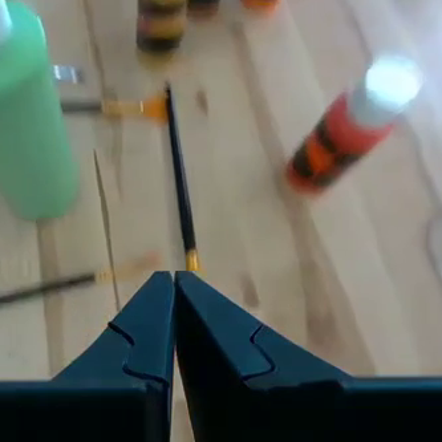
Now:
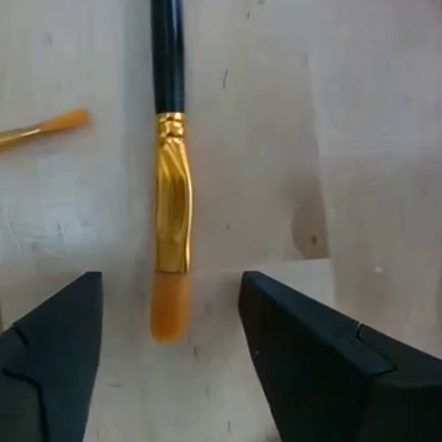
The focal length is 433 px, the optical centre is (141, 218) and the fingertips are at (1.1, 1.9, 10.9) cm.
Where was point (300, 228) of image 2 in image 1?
[247, 294]
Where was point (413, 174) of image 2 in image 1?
[285, 272]
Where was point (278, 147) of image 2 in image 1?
[233, 261]
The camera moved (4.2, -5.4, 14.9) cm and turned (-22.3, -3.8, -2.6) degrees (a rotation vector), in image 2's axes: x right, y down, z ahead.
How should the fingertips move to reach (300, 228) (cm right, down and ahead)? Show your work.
Match in image 1: (247, 294)
Lens distortion: small
With the camera's turn undone = (247, 294) rotated by (22.3, 3.8, 2.6) degrees = (279, 129)
Disparity in y = 129 − 228 = -99 px
Pixels from centre = 129 − 218 = -89 px
Depth = (focal length × move down − pixels from centre × move ahead) ÷ disparity = (433 × (-5.4) − (-89) × 14.9) ÷ (-99) = (-2338.2 − (-1326.1)) ÷ (-99) = -1012.1 ÷ (-99) = 10.2 cm
Right of the camera = (x − centre x) × depth ÷ focal length = (300 − 141) × 10.2 ÷ 433 = 3.7 cm
Down from the camera = (y − centre y) × depth ÷ focal length = (228 − 218) × 10.2 ÷ 433 = 0.2 cm
Offset = (right, down, depth) − fingertips = (3.7, 0.2, 10.2) − (1.1, 1.9, 10.9) = (2.6, -1.7, -0.7) cm
Would the fingertips close on that exact spot? maybe
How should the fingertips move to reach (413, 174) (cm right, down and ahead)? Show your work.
Match in image 1: (285, 272)
Lens distortion: small
With the camera's turn undone = (285, 272) rotated by (22.3, 3.8, 2.6) degrees = (323, 107)
Disparity in x = 323 − 413 = -90 px
Pixels from centre = 323 − 141 = 182 px
Depth = (focal length × move right − pixels from centre × move ahead) ÷ disparity = (433 × 4.2 − 182 × 14.9) ÷ (-90) = (1818.6 − 2711.8) ÷ (-90) = -893.2 ÷ (-90) = 9.9 cm
Right of the camera = (x − centre x) × depth ÷ focal length = (413 − 141) × 9.9 ÷ 433 = 6.2 cm
Down from the camera = (y − centre y) × depth ÷ focal length = (174 − 218) × 9.9 ÷ 433 = -1.0 cm
Offset = (right, down, depth) − fingertips = (6.2, -1.0, 9.9) − (1.1, 1.9, 10.9) = (5.1, -2.9, -1.0) cm
Would the fingertips close on that exact spot? no
